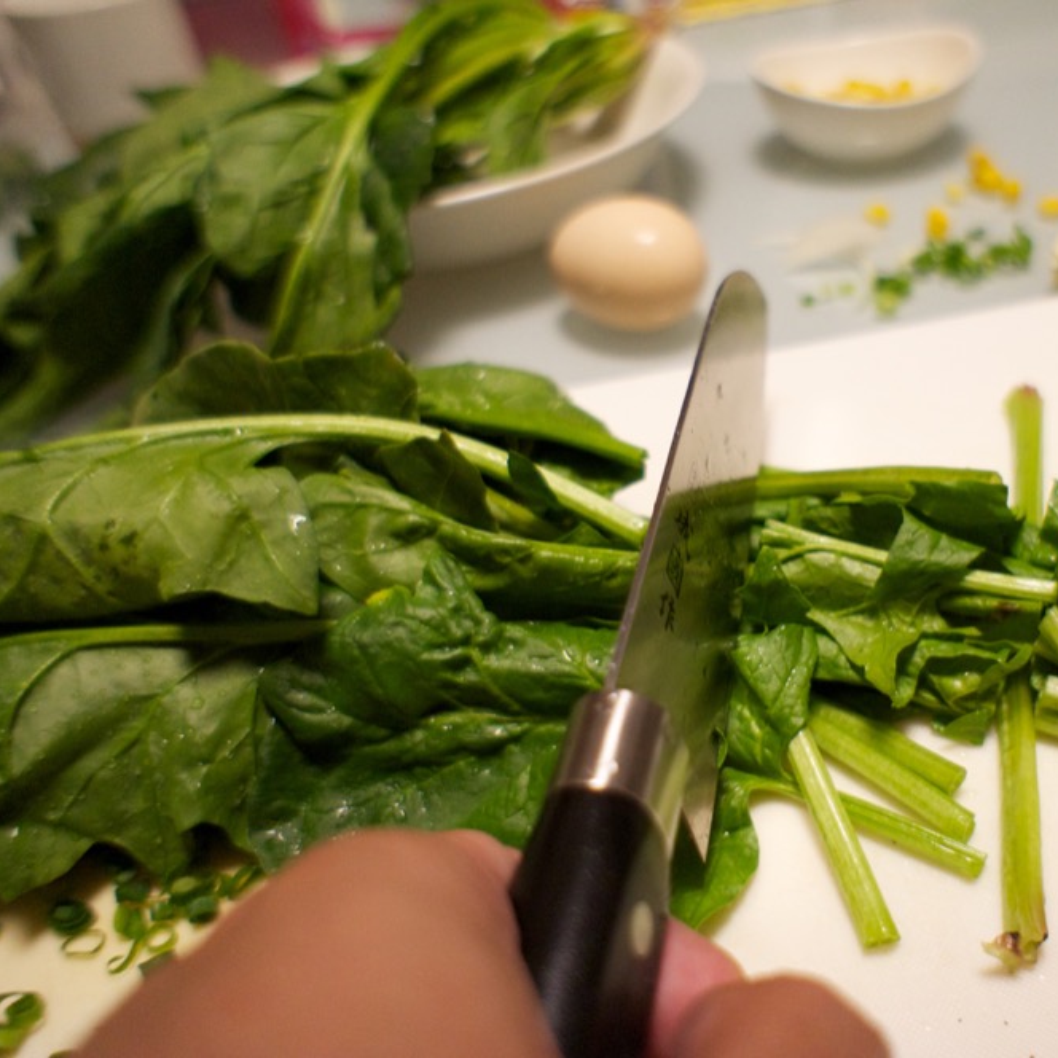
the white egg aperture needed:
4.5 cm
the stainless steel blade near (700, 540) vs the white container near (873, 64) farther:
the white container
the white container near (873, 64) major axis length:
9.5 cm
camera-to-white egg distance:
35.4 cm
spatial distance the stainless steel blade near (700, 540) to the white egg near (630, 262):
14.9 cm
